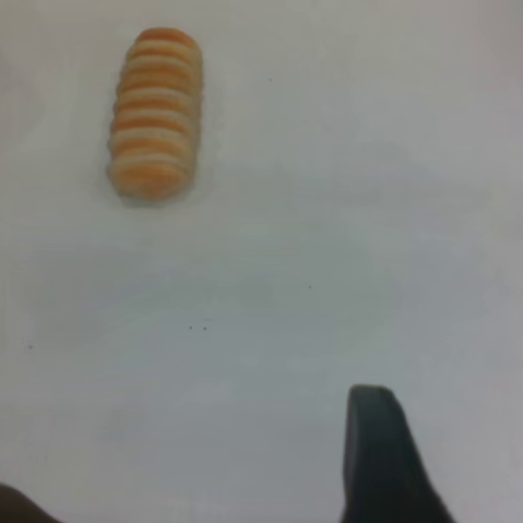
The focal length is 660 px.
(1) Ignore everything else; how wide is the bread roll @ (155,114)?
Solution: 2.5in
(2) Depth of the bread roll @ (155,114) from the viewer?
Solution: 18.6in
